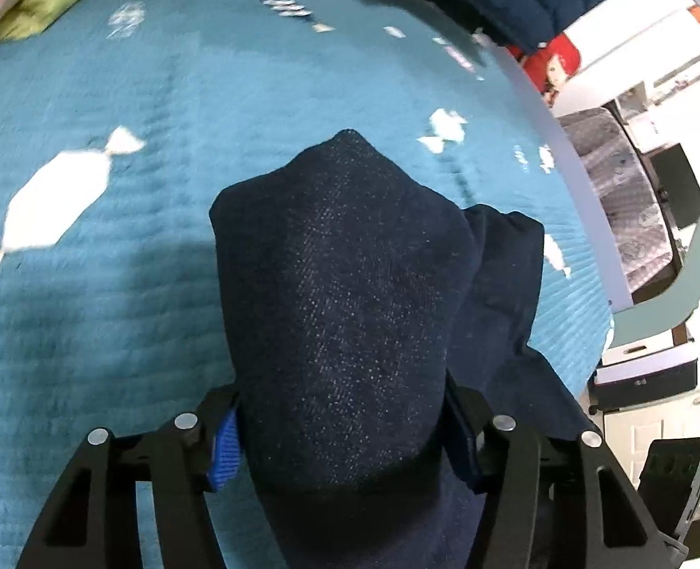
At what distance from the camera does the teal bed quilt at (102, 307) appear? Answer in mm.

about 153 millimeters

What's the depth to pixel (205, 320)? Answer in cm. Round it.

about 19 centimeters

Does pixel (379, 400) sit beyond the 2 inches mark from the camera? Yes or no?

yes

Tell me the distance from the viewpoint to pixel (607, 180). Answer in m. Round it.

about 0.62 meters

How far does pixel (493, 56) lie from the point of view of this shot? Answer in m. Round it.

about 0.78 meters

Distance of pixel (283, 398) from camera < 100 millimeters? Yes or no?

yes

